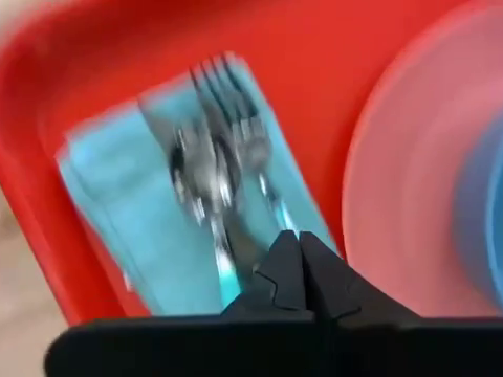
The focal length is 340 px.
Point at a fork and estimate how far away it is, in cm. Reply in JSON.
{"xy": [244, 132], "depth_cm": 20.5}
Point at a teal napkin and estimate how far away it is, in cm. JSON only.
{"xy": [112, 160], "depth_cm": 19.9}
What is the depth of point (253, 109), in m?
0.20
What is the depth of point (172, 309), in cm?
21.0
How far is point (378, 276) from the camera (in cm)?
20.9
